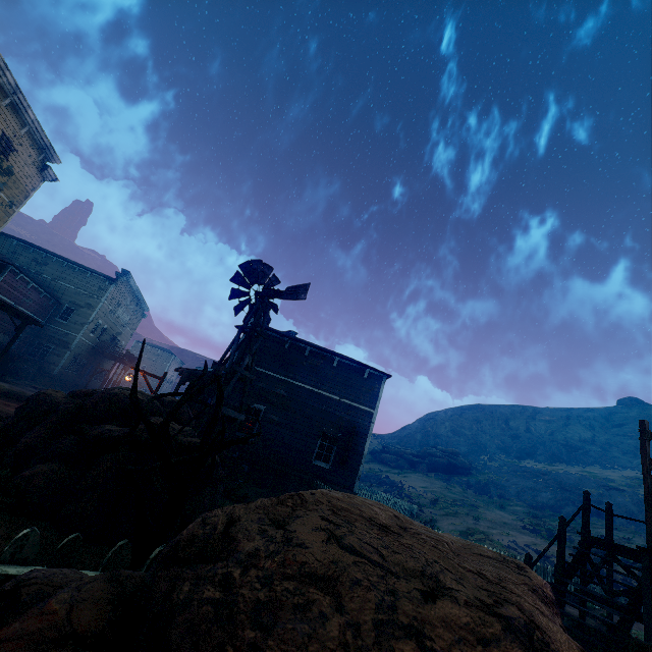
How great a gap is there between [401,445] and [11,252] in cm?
6346

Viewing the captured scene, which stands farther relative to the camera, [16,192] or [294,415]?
[16,192]

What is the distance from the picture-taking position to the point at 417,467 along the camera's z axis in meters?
49.7

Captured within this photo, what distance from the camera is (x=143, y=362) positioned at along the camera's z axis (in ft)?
207

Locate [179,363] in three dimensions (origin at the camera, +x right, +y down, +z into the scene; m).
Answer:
(-30.94, 7.87, 69.00)

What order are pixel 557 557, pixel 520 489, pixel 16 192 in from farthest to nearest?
pixel 520 489
pixel 16 192
pixel 557 557

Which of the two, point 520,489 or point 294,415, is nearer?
point 294,415

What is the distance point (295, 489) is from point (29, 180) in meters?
22.6

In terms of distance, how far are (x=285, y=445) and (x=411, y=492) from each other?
29.4 metres

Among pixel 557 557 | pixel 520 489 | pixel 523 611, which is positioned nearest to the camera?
pixel 523 611

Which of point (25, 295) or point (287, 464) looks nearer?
point (287, 464)

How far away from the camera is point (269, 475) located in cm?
1543

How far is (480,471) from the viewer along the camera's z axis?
50656 millimetres

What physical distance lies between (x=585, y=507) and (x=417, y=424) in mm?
66717

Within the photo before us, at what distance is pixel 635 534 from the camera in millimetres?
30859

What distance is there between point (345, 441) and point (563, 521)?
30.5ft

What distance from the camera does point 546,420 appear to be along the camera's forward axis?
65.0 metres

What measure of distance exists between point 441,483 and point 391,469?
776cm

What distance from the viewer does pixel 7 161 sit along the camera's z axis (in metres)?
16.9

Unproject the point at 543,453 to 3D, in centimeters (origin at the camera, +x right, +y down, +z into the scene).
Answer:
(3780, 2222, 5666)

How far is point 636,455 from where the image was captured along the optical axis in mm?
52094

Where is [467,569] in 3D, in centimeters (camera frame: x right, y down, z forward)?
(49, 85, 114)

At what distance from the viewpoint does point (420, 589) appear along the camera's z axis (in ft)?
3.01
